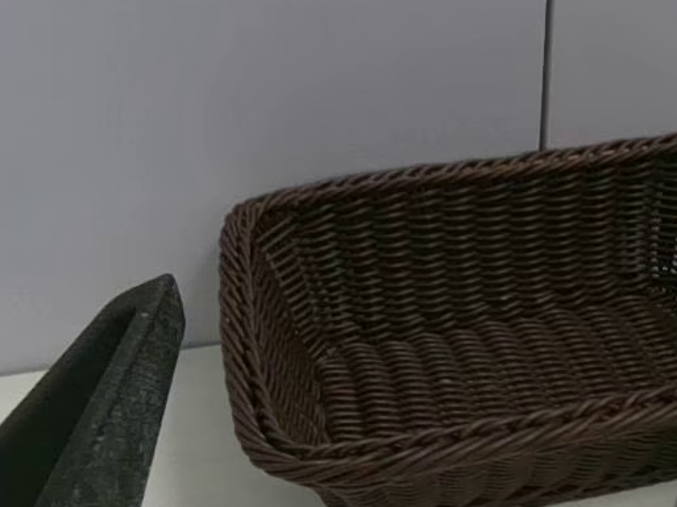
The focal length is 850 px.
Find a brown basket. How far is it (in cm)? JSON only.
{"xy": [510, 316], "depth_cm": 51.9}
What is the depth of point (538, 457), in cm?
37.9
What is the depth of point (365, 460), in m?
0.329
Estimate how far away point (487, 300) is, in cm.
51.3
